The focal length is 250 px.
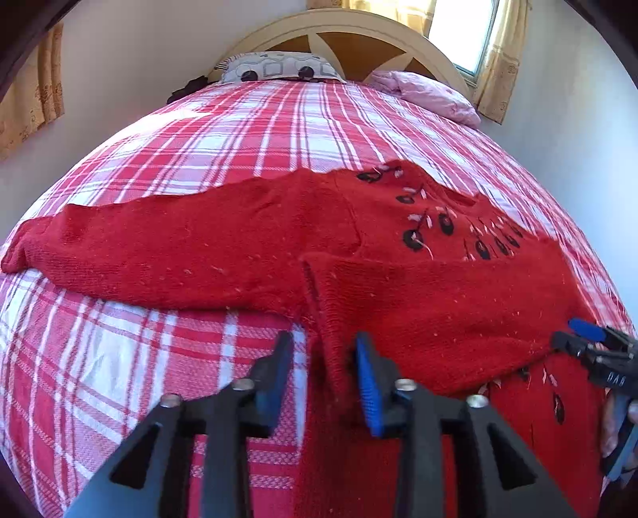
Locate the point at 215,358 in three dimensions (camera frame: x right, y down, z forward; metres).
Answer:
(-0.059, 0.047, 0.122)

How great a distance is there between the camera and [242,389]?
0.072 m

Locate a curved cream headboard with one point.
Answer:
[339, 36]

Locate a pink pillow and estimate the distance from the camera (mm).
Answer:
[431,95], 870 mm

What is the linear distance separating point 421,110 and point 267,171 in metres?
0.952

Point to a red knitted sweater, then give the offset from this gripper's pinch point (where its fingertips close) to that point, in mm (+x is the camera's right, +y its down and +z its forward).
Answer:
(239, 247), offset (-59, -54, 39)

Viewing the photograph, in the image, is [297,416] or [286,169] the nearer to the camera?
[297,416]

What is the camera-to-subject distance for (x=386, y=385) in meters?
0.078

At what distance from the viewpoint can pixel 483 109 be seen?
114.2 centimetres

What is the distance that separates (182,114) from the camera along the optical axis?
0.405m

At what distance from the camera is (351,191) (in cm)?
23.2

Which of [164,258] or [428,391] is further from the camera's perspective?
[164,258]

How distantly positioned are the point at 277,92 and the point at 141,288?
0.789 meters

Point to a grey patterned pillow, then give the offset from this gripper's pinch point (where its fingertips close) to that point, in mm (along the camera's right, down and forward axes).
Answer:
(275,69), offset (-206, -960, 675)

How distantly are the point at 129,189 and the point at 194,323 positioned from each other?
0.683 ft

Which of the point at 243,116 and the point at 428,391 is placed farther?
the point at 243,116

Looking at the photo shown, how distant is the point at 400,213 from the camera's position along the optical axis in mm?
220

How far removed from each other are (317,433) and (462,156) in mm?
623

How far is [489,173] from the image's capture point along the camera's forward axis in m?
0.449

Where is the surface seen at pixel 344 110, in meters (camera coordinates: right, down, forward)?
(0.061, -0.433, 0.540)

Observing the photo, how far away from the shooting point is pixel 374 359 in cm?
9.4
